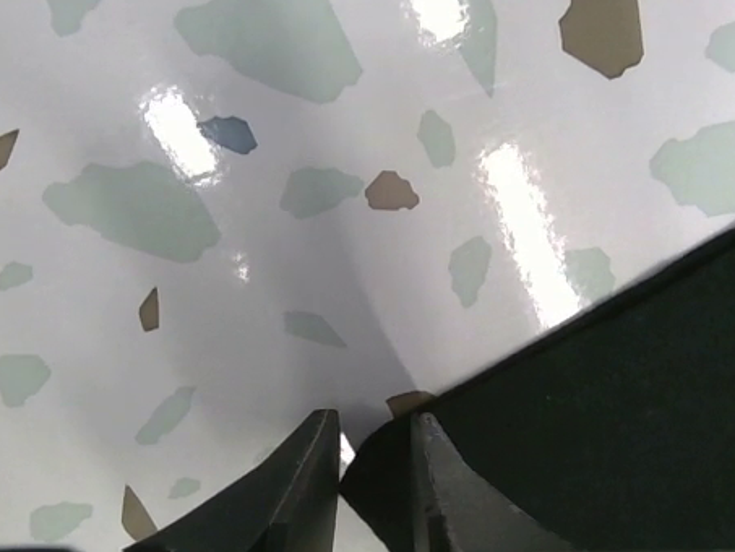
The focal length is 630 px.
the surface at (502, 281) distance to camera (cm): 14.1
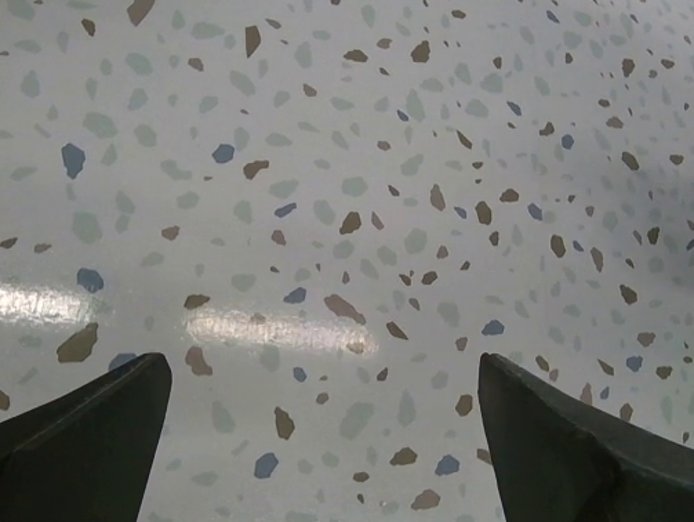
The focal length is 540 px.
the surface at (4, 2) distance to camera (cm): 32.8
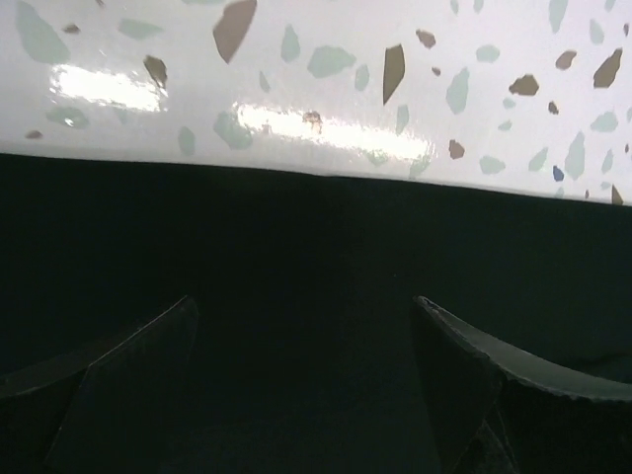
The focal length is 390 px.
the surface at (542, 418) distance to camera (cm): 6.1
